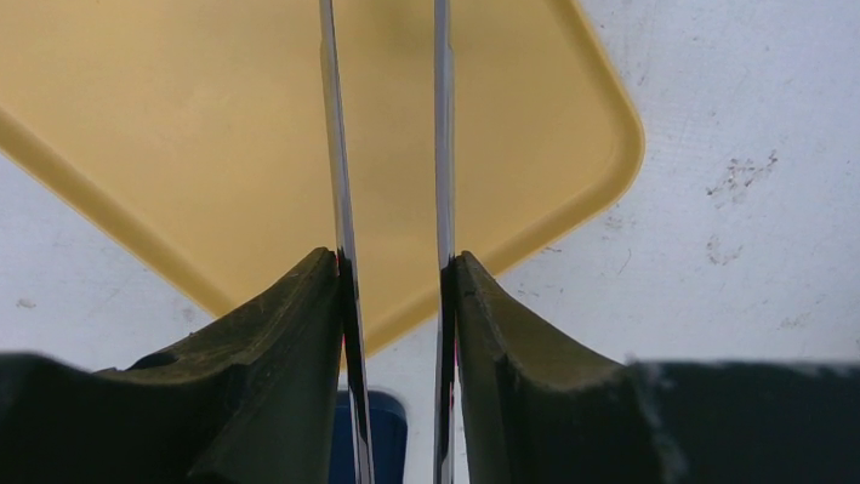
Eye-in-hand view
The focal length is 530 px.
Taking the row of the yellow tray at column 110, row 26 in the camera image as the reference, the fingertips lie below it.
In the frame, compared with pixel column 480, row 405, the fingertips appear higher.
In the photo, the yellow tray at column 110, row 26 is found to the left of the gripper.
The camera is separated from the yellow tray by 20.6cm.
